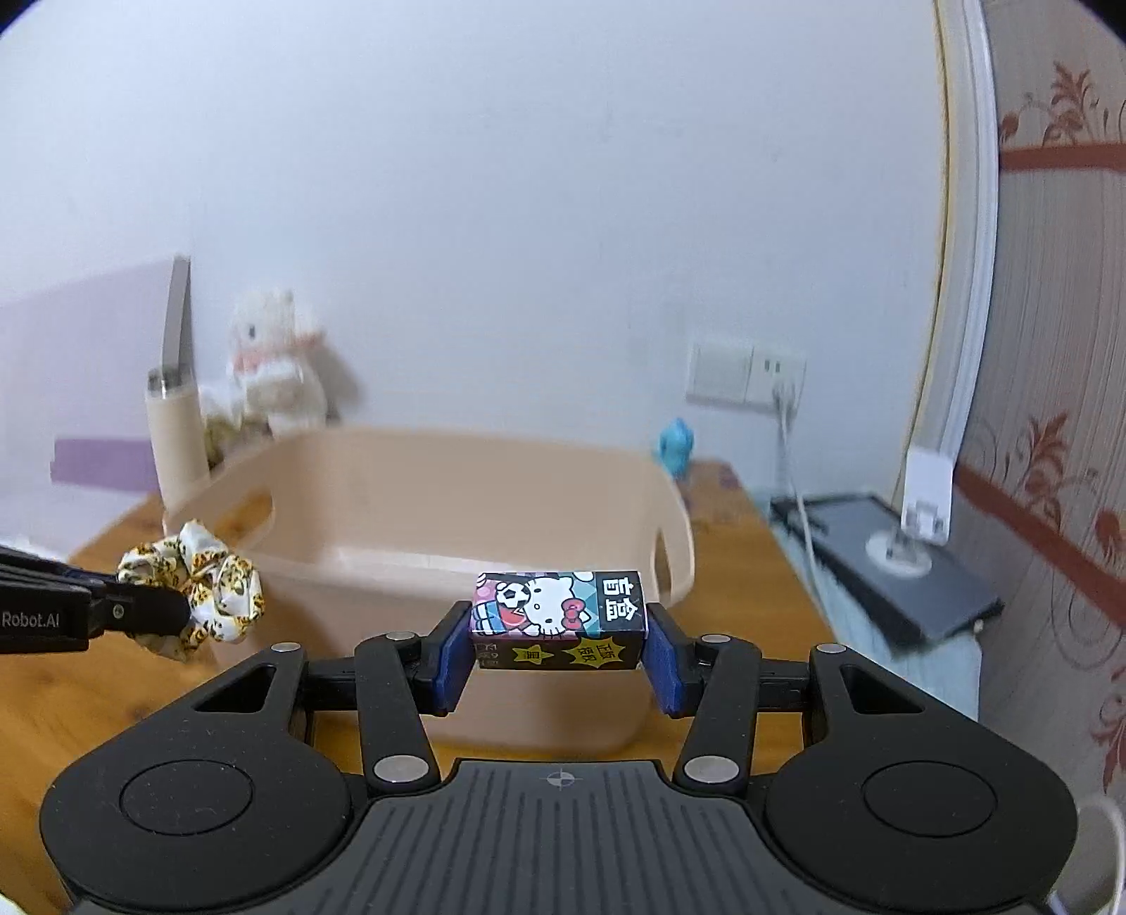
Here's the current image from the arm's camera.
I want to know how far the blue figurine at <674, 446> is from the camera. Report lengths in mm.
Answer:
Roughly 649 millimeters.
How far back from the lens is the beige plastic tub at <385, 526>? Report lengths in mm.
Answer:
Close to 421 millimeters.
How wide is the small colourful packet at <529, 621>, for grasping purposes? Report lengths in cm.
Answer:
I'd estimate 2.6 centimeters.
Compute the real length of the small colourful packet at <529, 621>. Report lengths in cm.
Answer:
I make the small colourful packet at <529, 621> about 4.4 centimeters.
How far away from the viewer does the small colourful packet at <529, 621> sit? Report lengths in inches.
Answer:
That's 5.0 inches.
